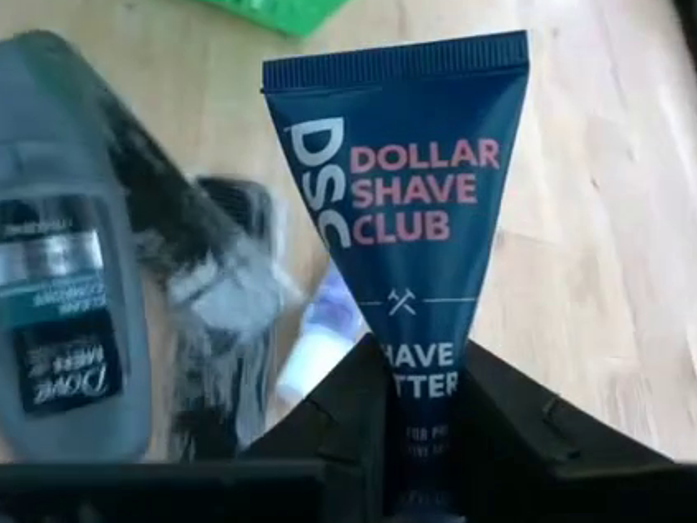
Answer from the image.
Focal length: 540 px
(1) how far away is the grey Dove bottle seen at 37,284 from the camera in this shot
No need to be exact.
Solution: 13 cm
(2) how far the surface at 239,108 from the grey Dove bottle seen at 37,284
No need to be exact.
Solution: 11 cm
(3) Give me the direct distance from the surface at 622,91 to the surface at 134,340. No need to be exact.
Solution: 36 cm
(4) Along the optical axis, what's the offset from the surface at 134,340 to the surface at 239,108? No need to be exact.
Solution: 7 cm
